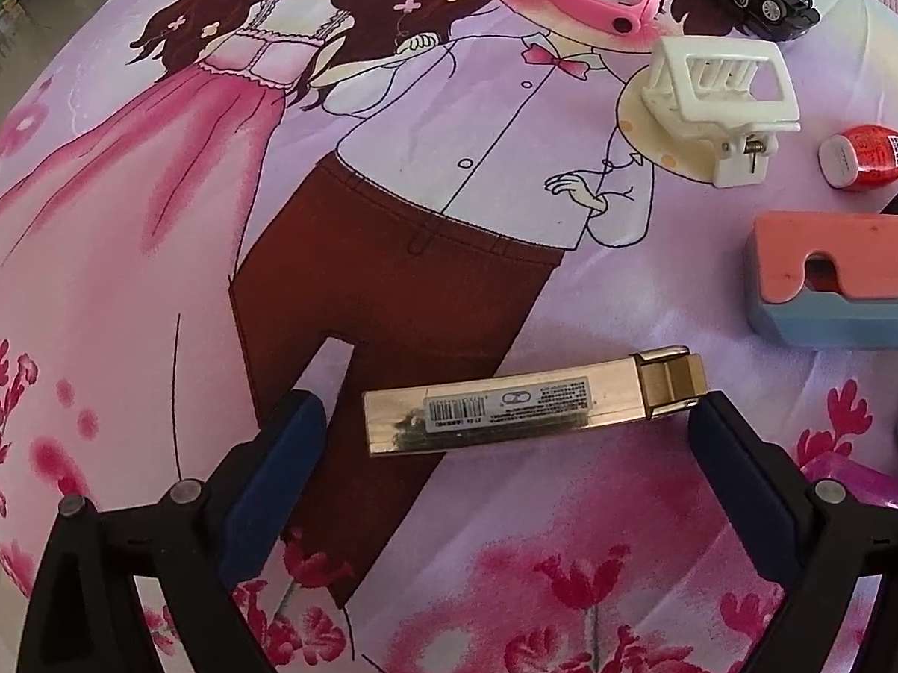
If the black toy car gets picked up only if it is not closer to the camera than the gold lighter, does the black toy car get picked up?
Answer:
yes
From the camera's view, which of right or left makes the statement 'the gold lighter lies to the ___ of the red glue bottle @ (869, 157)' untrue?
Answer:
right
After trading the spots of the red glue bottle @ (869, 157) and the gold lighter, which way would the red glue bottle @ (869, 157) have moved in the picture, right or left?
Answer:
left
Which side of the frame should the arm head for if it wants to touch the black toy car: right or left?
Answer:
right
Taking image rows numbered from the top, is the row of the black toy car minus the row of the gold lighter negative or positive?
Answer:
negative
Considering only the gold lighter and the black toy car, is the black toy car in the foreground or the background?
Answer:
the background
